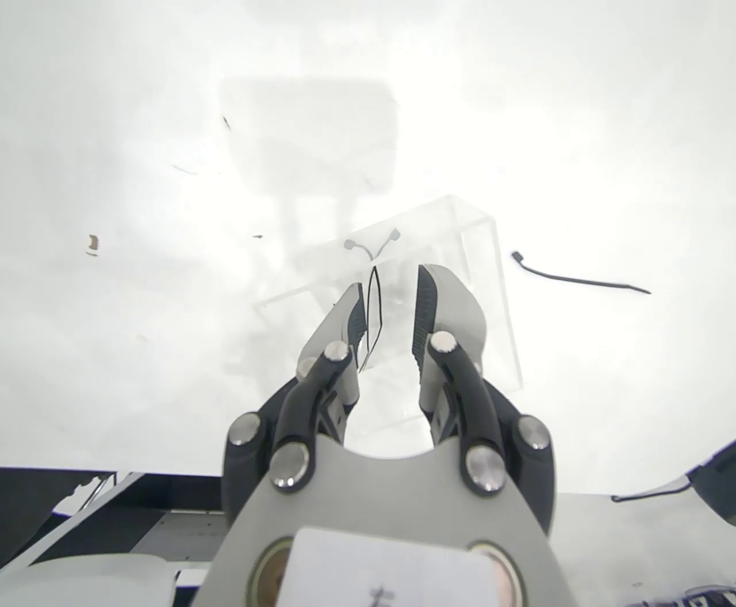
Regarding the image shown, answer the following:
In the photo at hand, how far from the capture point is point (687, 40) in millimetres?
100

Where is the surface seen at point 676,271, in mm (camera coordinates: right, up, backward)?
(171, 7, -153)

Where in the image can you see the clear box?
(487,247)

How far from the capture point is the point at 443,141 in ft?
0.368

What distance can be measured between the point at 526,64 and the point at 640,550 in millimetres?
3864

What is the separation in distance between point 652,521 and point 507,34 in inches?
132.53

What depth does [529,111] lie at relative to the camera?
0.109m

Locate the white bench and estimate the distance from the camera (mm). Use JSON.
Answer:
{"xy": [114, 356], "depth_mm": 155}

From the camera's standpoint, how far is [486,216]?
0.129 m

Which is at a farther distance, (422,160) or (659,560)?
(659,560)

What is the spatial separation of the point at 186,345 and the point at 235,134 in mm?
125

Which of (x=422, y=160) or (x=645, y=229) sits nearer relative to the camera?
(x=422, y=160)

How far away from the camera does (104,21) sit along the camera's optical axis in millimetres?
87

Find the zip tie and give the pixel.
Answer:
(576, 280)

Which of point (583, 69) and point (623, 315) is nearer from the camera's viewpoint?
point (583, 69)

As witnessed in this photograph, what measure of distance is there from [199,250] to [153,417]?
0.472 feet

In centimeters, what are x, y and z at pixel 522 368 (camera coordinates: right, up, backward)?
(9.6, -6.1, -18.4)

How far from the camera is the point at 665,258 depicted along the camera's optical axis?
149mm

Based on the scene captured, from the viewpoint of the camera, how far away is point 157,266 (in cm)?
13.0

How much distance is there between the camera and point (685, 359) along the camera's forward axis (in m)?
0.192
